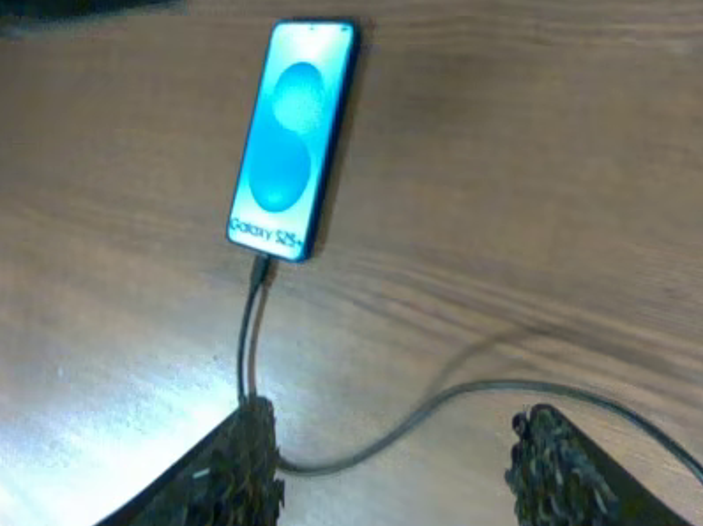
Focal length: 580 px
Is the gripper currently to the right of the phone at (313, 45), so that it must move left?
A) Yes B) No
A) Yes

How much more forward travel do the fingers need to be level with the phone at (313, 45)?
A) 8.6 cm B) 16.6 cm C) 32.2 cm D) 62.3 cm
C) 32.2 cm

